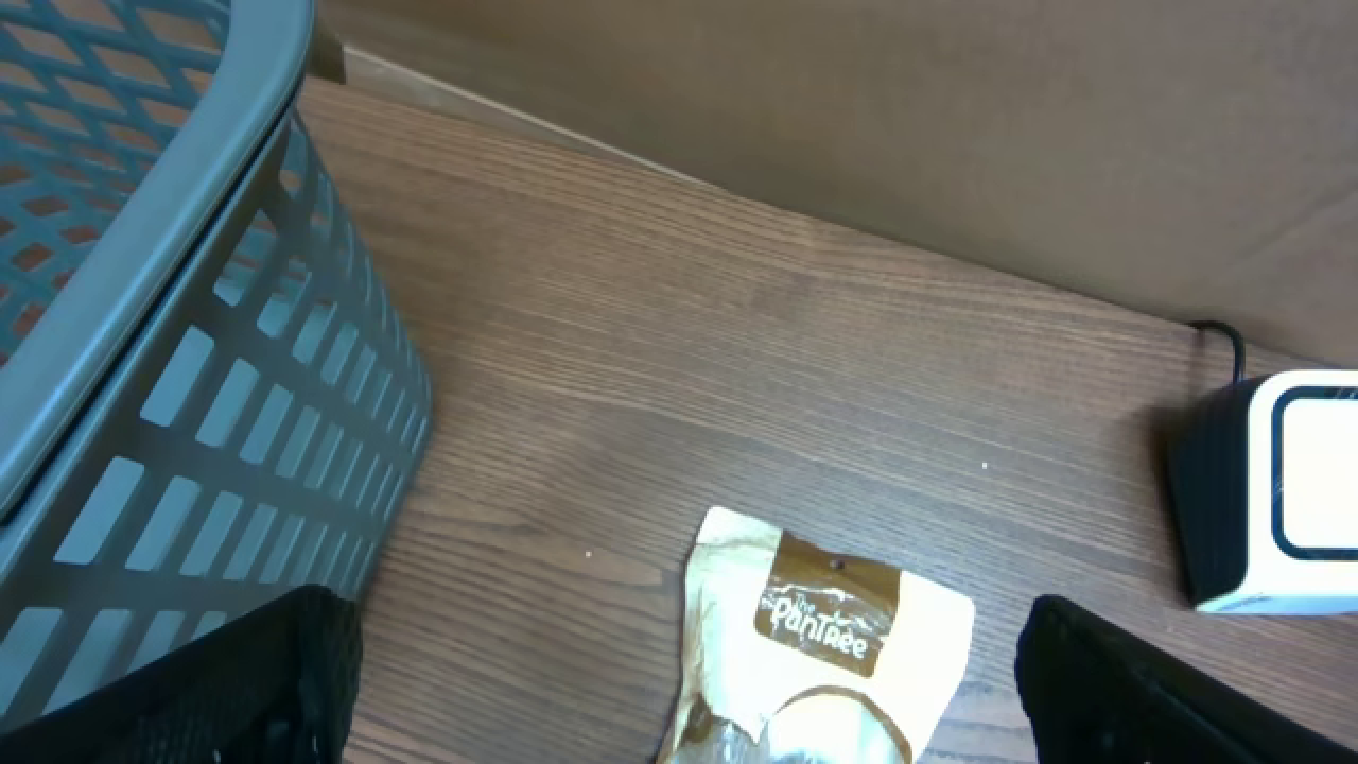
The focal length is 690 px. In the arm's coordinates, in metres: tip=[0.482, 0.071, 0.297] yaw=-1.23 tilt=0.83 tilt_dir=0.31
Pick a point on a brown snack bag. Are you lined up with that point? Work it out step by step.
Brown snack bag: at (828, 637)
Going straight down, the gripper lands at: (660, 649)
Offset right in the picture ≈ 0.086 m
Offset up in the picture ≈ 0.006 m
Picture right, in the arm's axes = (cos(yaw), sin(yaw)) = (cos(-1.23), sin(-1.23)) = (0.334, -0.942)
Picture up, in the arm's axes = (-sin(yaw), cos(yaw)) = (0.942, 0.334)
Move = offset right × picture right + offset up × picture up = 0.086 × (0.334, -0.942) + 0.006 × (0.942, 0.334) = (0.034, -0.079) m
Target = tip + move = (0.482, 0.071) + (0.034, -0.079) = (0.516, -0.008) m
Distance to move = √(0.034² + (-0.079)²) = 0.086 m
Lined up (within 0.02 m)? 0.086 ≥ 0.02, so no
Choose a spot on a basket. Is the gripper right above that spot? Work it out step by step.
Basket: at (215, 380)
Going straight down, the gripper lands at: (660, 649)
Offset right in the picture ≈ -0.125 m
Offset up in the picture ≈ 0.064 m
Picture right, in the arm's axes = (cos(yaw), sin(yaw)) = (cos(-1.23), sin(-1.23)) = (0.334, -0.942)
Picture up, in the arm's axes = (-sin(yaw), cos(yaw)) = (0.942, 0.334)
Move = offset right × picture right + offset up × picture up = -0.125 × (0.334, -0.942) + 0.064 × (0.942, 0.334) = (0.019, 0.139) m
Target = tip + move = (0.482, 0.071) + (0.019, 0.139) = (0.501, 0.210) m
Distance to move = √(0.019² + 0.139²) = 0.140 m
Lined up (within 0.02 m)? 0.140 ≥ 0.02, so no
